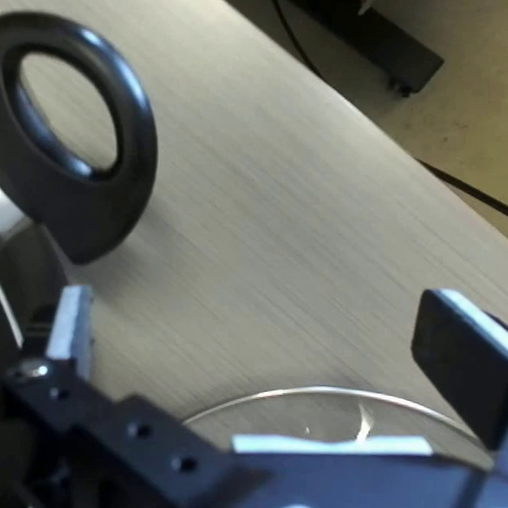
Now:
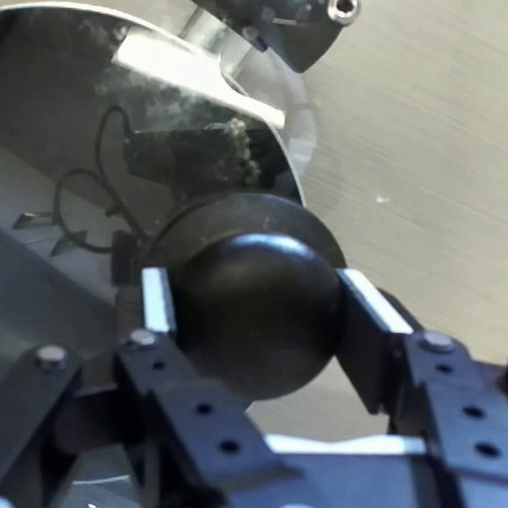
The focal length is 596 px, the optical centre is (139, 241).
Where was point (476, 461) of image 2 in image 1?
on the gripper
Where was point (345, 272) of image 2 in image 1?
moved
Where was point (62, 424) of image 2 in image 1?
on the gripper
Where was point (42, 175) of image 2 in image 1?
out of view
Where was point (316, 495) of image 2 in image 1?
on the gripper
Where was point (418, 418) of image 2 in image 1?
on the gripper
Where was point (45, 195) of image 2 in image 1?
out of view
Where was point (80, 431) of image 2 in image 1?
on the gripper
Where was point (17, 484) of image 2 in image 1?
on the gripper
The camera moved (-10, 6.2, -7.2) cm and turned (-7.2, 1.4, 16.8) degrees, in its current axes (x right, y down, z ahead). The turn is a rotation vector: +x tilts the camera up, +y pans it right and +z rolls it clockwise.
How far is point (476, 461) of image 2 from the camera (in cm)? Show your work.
Match in image 1: it moves with the camera, so can't triangulate
Depth by eye ≈ 8.5 cm
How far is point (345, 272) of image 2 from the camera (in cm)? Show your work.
Match in image 1: it moved, so can't triangulate
Depth by eye ≈ 16.3 cm
